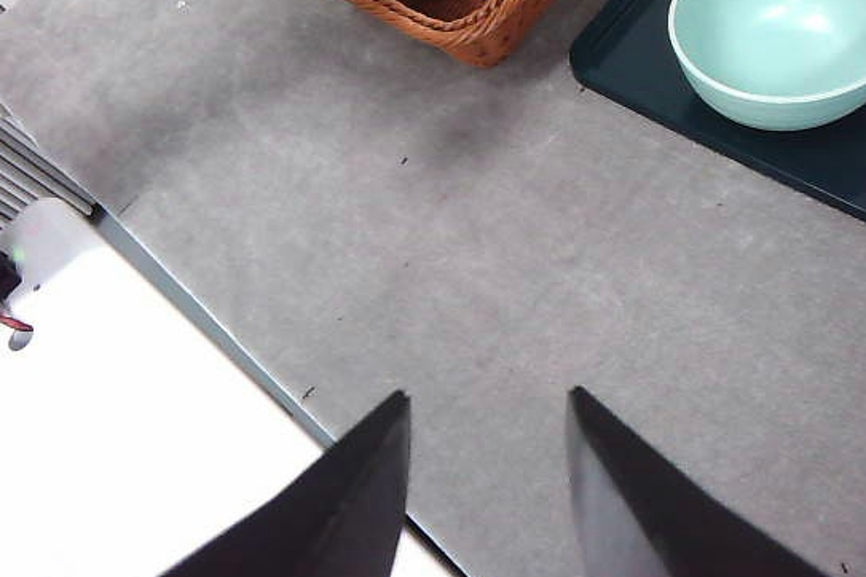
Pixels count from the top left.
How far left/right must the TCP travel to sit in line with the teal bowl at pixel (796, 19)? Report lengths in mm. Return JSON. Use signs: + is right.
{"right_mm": 178}
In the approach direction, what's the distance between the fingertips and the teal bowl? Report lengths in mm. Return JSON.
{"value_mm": 328}
